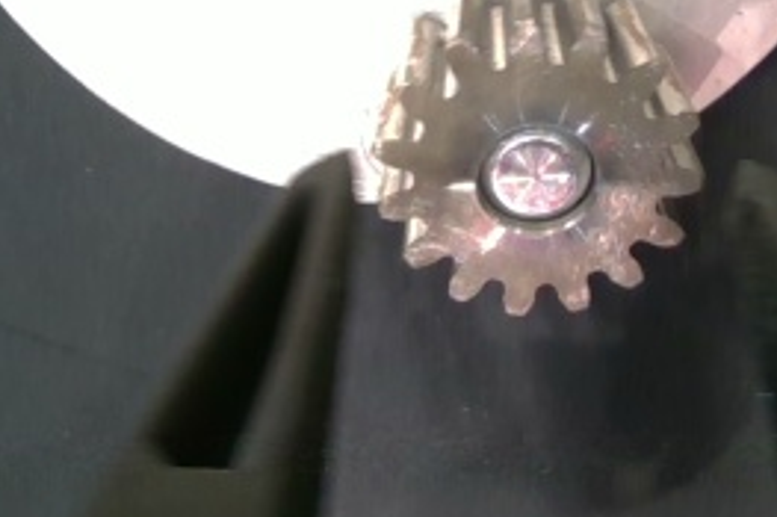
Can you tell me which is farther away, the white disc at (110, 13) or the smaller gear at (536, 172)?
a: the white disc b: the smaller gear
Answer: a
